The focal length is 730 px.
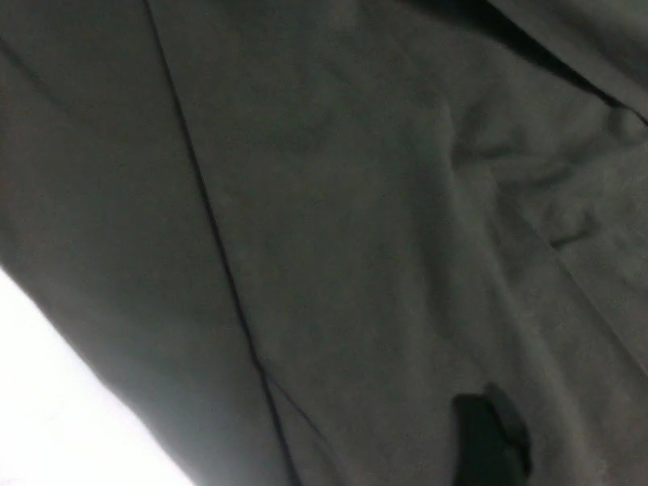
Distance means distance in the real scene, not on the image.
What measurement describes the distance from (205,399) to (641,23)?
35.2 centimetres

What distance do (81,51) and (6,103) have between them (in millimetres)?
49

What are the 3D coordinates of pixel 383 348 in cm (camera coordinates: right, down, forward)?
(2.9, 5.2, 35.7)

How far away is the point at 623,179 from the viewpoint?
417 mm

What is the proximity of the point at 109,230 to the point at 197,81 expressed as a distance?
0.099 m

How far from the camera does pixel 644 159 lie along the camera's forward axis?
425 millimetres

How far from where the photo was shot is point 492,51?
44.1 centimetres

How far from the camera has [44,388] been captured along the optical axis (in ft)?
1.075

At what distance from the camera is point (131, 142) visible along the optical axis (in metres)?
0.382

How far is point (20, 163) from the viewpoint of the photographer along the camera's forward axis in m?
0.367

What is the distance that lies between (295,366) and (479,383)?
0.299ft

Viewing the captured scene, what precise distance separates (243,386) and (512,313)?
0.467ft

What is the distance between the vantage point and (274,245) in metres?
0.370

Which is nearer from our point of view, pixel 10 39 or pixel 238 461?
pixel 238 461

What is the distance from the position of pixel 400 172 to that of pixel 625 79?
0.524 feet

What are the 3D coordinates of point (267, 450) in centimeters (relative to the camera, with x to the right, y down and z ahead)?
(-2.5, 9.4, 33.0)

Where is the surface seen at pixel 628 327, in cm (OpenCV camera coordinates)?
(16.0, 4.5, 38.2)

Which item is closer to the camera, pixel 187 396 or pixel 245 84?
pixel 187 396

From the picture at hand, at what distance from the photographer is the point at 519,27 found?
1.476 ft

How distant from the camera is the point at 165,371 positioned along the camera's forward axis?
1.108 ft

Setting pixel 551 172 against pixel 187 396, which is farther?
pixel 551 172
